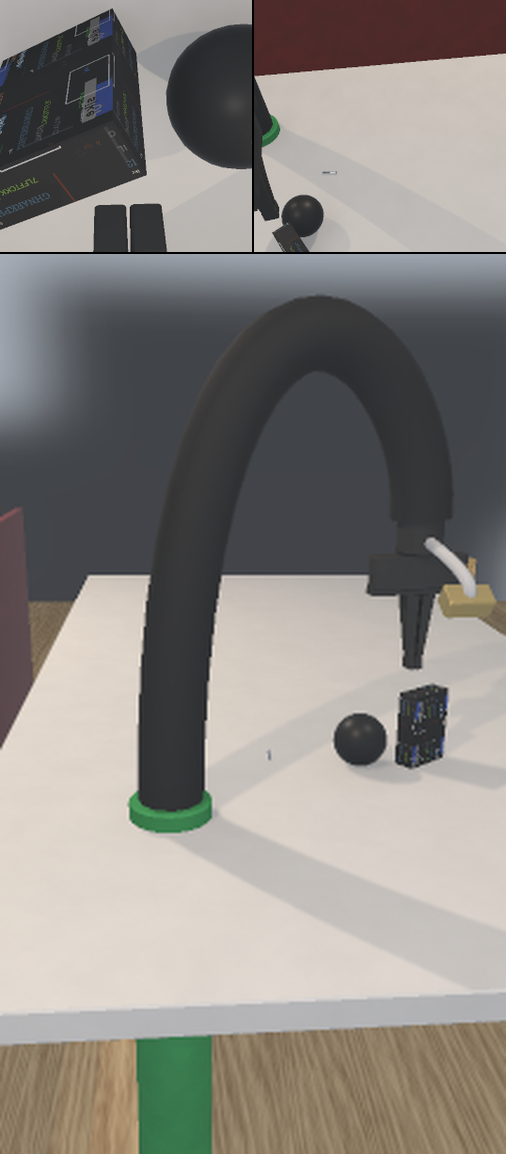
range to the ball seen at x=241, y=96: 0.192 metres.
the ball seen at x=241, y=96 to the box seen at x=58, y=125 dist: 0.073 metres.
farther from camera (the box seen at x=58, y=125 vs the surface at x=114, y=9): The surface at x=114, y=9.
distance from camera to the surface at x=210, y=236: 0.331 metres.
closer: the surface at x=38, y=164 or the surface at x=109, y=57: The surface at x=38, y=164.
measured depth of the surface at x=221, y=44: 0.202 metres.
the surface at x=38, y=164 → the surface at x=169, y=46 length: 0.109 metres.
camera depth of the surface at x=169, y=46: 0.245 metres.
